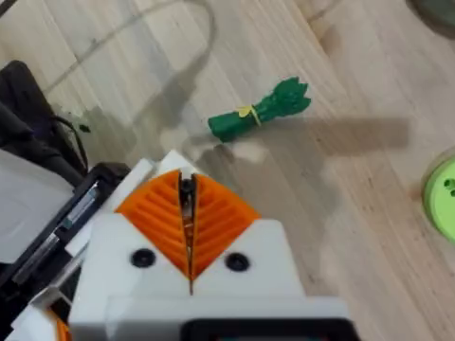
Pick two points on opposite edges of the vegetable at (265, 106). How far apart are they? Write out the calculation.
Physical size ≈ 9.7 cm
Edges: (210, 129), (306, 90)
Size in the image = sqrt((306 - 210)^2 + (129 - 90)^2) = 104 px
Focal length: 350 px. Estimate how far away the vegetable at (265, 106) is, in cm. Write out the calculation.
Distance from the camera = focal length * physical size / size in the image = 350 * 9.7 / 104 = 32.6 cm
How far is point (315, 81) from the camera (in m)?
0.34
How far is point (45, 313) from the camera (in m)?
0.22
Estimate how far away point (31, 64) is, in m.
0.42
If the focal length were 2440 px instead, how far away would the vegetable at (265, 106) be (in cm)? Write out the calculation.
Distance from the camera = focal length * physical size / size in the image = 2440 * 9.7 / 104 = 227.6 cm
